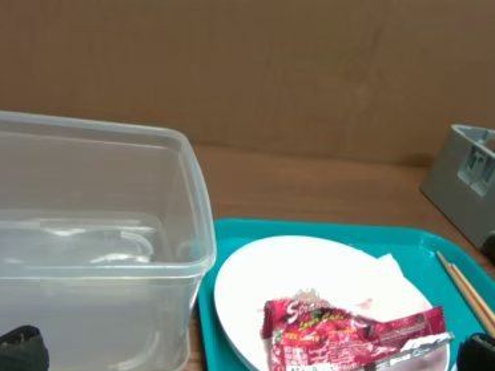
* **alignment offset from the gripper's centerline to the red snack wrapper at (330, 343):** right 5.6 centimeters / down 15.8 centimeters
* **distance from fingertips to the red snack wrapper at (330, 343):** 23.3 centimeters
